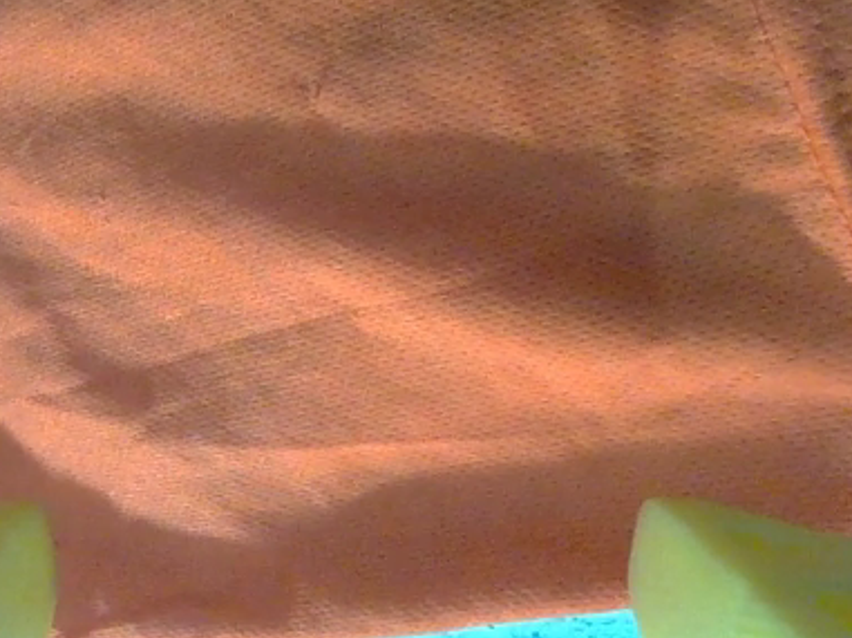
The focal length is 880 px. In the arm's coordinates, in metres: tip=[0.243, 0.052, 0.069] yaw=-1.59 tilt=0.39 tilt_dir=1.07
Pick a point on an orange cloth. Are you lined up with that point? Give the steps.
Orange cloth: at (327, 133)
Where the gripper would land: (463, 329)
Gap right in the picture ≈ -0.024 m
Gap up in the picture ≈ 0.033 m
Picture right, in the arm's axes = (cos(yaw), sin(yaw)) = (cos(-1.59), sin(-1.59)) = (-0.019, -1.000)
Picture up, in the arm's axes = (-sin(yaw), cos(yaw)) = (1.000, -0.019)
Move = gap right × picture right + gap up × picture up = -0.024 × (-0.019, -1.000) + 0.033 × (1.000, -0.019) = (0.033, 0.023) m
New position = tip + move = (0.243, 0.052) + (0.033, 0.023) = (0.276, 0.075) m
Distance to move = √(0.033² + 0.023²) = 0.040 m
Lined up (within 0.02 m)? 0.040 ≥ 0.02, so no
